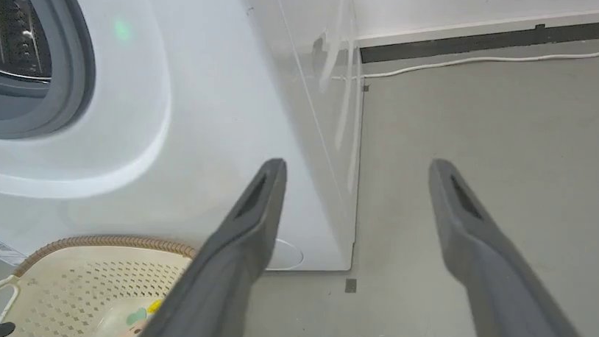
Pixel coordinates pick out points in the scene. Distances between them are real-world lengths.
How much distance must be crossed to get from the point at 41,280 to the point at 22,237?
0.09 metres

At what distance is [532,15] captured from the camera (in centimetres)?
68.2

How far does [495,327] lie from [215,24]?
23.1cm

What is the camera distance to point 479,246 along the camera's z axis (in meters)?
0.08

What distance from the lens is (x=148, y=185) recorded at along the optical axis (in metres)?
0.41

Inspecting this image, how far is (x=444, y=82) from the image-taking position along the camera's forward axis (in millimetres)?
750

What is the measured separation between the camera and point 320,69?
40.1 centimetres

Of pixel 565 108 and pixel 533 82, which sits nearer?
pixel 565 108

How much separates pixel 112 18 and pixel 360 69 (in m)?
0.61

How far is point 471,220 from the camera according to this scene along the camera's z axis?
83mm

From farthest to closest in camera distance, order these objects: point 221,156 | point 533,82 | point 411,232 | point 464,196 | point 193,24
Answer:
1. point 533,82
2. point 411,232
3. point 221,156
4. point 193,24
5. point 464,196

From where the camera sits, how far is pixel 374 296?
518 mm

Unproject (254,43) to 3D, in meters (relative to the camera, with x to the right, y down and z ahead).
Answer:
(-0.030, -0.084, 0.245)

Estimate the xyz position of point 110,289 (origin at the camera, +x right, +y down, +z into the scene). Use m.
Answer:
(-0.288, 0.185, 0.601)

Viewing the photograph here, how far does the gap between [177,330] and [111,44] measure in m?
0.29

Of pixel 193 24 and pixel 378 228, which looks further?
pixel 378 228

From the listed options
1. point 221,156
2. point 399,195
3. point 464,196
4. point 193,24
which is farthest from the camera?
point 399,195

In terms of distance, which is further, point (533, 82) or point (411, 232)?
point (533, 82)

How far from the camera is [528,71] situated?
2.282 feet

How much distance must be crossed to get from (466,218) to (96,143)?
1.314 ft

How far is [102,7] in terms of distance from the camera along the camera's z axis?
268mm

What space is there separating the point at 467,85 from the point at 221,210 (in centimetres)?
57.7

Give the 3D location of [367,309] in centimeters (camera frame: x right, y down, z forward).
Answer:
(9.5, 19.7, 50.9)
